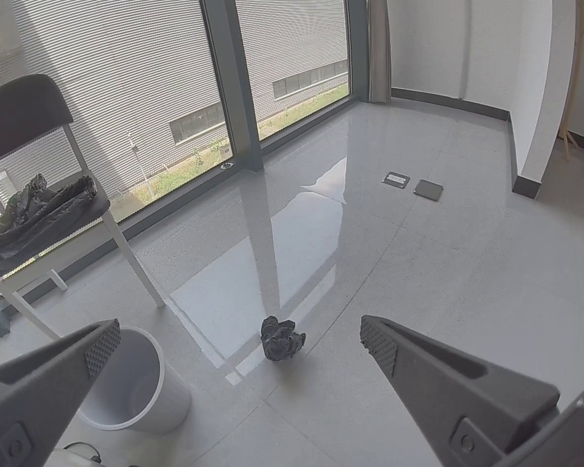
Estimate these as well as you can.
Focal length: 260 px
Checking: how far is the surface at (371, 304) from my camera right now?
796 mm.
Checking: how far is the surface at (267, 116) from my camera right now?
1493 mm.
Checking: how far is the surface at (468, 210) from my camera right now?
1068 mm.
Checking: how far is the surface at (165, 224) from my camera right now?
1103 mm.
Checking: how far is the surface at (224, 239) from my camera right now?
1024 mm.
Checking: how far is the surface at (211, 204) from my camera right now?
1202 mm.
